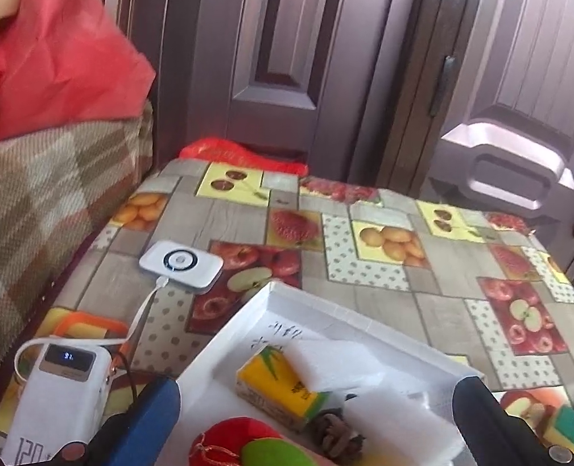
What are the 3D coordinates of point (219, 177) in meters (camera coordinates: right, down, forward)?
(-0.121, -0.101, 0.615)

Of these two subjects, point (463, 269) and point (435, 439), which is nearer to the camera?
point (435, 439)

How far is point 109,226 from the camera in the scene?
46.2cm

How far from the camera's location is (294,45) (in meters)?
0.768

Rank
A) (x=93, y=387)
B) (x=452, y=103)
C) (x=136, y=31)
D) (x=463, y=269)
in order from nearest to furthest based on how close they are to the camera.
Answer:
(x=93, y=387) → (x=463, y=269) → (x=136, y=31) → (x=452, y=103)

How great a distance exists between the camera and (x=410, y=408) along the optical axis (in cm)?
23.4

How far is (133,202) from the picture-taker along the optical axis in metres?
0.519

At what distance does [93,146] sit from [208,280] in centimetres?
30.7

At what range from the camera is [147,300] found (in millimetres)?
354

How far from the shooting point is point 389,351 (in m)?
0.335

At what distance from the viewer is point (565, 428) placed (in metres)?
0.249

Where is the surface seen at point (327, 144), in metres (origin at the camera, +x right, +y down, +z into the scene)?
(0.101, -0.232, 0.887)

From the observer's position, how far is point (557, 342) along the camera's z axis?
397 millimetres

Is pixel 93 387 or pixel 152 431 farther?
pixel 93 387

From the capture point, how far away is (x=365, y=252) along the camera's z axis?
19.99 inches

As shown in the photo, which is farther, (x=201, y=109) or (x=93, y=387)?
(x=201, y=109)

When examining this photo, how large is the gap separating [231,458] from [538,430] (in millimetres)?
351

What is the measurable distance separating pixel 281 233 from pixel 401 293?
192 millimetres

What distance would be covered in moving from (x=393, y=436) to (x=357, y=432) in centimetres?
3.6

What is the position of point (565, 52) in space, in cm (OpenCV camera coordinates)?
(72.7, -54.0, 63.6)

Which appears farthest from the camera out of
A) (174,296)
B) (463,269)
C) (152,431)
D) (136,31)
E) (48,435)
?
(136,31)

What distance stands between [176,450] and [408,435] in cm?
18.1

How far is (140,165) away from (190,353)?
457mm
